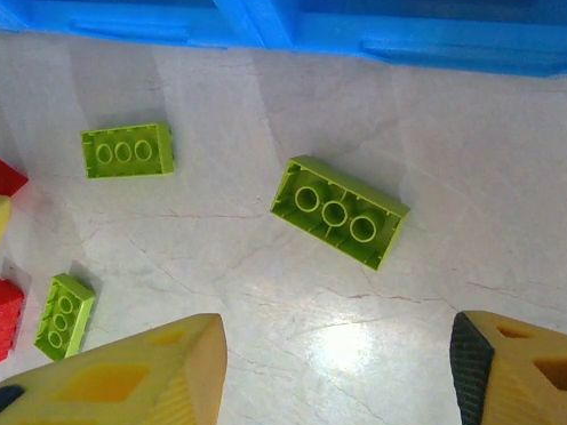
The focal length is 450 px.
- which direction should the gripper slide sideways so it gets farther from the lime green brick at (69,304)?
- right
- Will the fingertips go beyond the lime green brick at (69,304) if the gripper is pushed forward 0.08 meters?
- no
